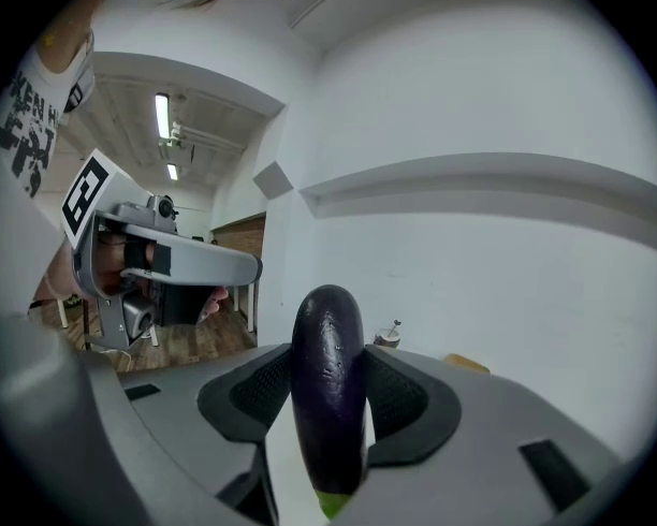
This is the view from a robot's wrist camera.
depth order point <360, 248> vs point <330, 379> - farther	Point <360, 248>.
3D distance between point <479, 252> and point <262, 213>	180cm.
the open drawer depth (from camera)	Open drawer not found.
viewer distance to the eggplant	7cm.
